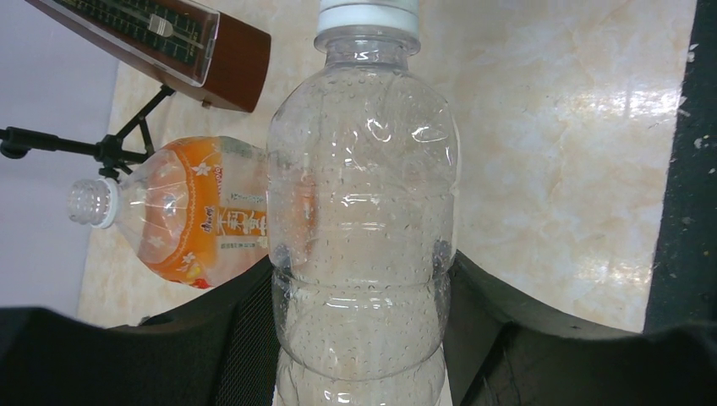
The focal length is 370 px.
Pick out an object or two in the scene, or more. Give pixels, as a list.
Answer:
- plain clear bottle (363,194)

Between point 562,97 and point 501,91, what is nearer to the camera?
point 562,97

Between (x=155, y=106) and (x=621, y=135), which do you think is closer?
(x=621, y=135)

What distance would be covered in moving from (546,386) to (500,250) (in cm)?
23.0

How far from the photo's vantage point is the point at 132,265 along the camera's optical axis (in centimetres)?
51.4

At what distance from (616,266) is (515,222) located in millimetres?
71

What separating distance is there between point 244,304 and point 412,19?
9.0 cm

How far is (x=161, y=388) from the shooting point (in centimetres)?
5.5

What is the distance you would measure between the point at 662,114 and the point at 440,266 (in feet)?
0.77

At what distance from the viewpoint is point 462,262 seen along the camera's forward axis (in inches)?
4.78

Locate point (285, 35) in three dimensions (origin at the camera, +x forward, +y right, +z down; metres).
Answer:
(0.408, -0.089, -0.188)

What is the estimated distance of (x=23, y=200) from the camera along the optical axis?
1.654 ft

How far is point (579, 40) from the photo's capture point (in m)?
0.27

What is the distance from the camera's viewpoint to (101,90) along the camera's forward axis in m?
0.56

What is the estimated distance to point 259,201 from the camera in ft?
1.02

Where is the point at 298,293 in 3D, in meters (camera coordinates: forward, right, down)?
(0.098, -0.018, 0.024)

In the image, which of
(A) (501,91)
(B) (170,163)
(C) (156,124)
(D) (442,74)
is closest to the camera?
(B) (170,163)

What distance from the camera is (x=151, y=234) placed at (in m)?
0.24
